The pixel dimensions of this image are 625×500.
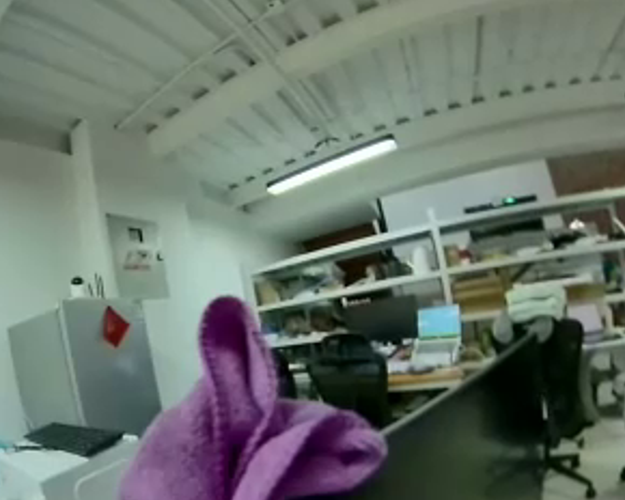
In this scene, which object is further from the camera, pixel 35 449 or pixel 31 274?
pixel 31 274

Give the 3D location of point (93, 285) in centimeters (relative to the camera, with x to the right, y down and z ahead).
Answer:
(-111.8, 13.0, 144.3)

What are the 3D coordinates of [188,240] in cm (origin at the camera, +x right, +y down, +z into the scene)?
(-88.9, -10.2, 233.0)

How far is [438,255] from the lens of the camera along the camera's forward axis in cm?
274.9

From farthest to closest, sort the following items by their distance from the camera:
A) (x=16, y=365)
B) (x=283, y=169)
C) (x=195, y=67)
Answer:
(x=283, y=169), (x=195, y=67), (x=16, y=365)

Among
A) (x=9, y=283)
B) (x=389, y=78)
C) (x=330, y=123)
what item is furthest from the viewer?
(x=330, y=123)

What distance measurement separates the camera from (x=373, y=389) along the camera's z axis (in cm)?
149.3

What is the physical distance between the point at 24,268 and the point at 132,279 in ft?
2.034

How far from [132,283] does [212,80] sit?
1.344 m

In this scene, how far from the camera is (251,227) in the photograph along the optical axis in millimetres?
3708

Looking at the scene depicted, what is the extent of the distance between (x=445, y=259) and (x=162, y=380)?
7.728 feet

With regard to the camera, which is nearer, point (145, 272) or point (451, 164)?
point (145, 272)

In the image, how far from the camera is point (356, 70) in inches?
89.27

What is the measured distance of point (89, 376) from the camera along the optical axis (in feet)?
3.091

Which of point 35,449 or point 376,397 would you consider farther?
point 376,397

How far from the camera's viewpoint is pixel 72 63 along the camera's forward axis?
1.369 metres

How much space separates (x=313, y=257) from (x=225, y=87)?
5.181ft

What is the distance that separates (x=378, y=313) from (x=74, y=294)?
210.2 cm

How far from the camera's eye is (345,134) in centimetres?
312.7

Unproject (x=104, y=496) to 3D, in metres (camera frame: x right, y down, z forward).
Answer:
(-0.425, 0.529, 0.464)

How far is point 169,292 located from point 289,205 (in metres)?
1.889

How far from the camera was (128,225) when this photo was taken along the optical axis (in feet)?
5.923

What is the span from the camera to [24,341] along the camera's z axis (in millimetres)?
975
